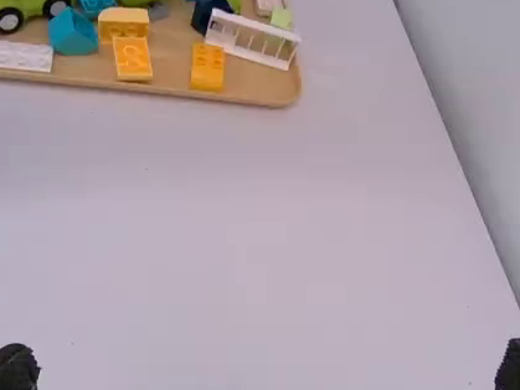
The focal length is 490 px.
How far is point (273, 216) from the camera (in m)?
0.440
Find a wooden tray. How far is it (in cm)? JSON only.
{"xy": [251, 85], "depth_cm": 51.2}
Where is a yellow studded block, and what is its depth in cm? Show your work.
Pixel: (207, 73)
Edge pixels: (192, 67), (224, 67)
Apparent size = 224 - 192 = 32 px
Actual size ≈ 3.0 cm
Distance from the camera = focal length × actual size / apparent size = 490 × 3.0 / 32 = 45.9 cm
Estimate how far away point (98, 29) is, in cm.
46.3
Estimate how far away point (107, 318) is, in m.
0.352
